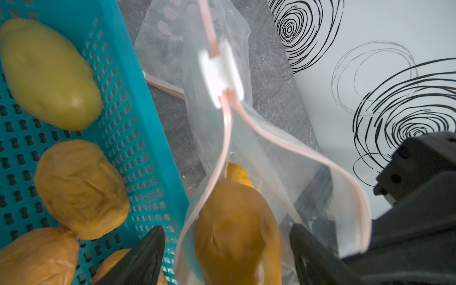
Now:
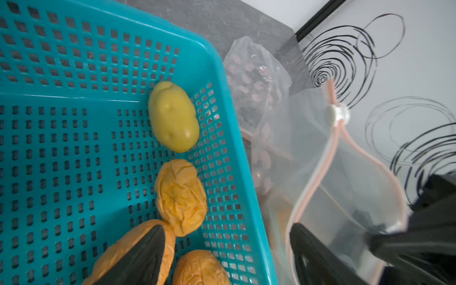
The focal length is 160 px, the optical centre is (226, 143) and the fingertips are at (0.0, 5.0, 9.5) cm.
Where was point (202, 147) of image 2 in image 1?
[111, 119]
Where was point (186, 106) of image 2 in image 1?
[63, 58]
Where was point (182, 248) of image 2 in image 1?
[109, 248]
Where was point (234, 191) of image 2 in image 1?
[151, 175]
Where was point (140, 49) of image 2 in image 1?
out of view
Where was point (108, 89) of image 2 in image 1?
out of view
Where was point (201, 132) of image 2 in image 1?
[104, 99]
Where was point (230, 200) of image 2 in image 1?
[150, 186]
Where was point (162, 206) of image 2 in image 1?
[51, 208]
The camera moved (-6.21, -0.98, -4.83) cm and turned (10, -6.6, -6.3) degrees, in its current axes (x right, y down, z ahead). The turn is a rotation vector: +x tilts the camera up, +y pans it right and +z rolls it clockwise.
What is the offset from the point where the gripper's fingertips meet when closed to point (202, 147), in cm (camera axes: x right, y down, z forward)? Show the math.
Match in image 1: (111, 119)
Lens distortion: small
Corrected for the turn = (111, 119) rotated by (-10, 6.6, 6.3) degrees = (140, 137)
Shift in x = 140 - 202 = -62 px
Pixels from centre = 140 - 226 = -86 px
Depth = (focal length * move right - pixels from centre * move ahead) / shift = (160 * (-6.21) - (-86) * (-4.83)) / (-62) = (-993.6 - 415.38) / (-62) = -1408.98 / (-62) = 22.7 cm
Right of the camera = (x - centre x) * depth / focal length = (202 - 226) * 22.7 / 160 = -3.4 cm
Down from the camera = (y - centre y) * depth / focal length = (147 - 143) * 22.7 / 160 = 0.6 cm
From the fingertips = (right, down, depth) - fingertips = (-3.4, 0.6, 22.7) - (0.0, 5.0, 9.5) = (-3.4, -4.4, 13.2) cm
Between the fingers? no
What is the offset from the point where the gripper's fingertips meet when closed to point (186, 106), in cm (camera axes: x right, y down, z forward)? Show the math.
Match in image 1: (63, 58)
Lens distortion: small
Corrected for the turn = (63, 58) rotated by (-10, 6.6, 6.3) degrees = (114, 84)
Shift in x = 114 - 186 = -72 px
Pixels from centre = 114 - 226 = -112 px
Depth = (focal length * move right - pixels from centre * move ahead) / shift = (160 * (-6.21) - (-112) * (-4.83)) / (-72) = (-993.6 - 540.96) / (-72) = -1534.56 / (-72) = 21.3 cm
Right of the camera ~ -5.4 cm
Down from the camera ~ -4.7 cm
From the fingertips = (right, down, depth) - fingertips = (-5.4, -4.7, 21.3) - (0.0, 5.0, 9.5) = (-5.4, -9.7, 11.8) cm
Between the fingers? no
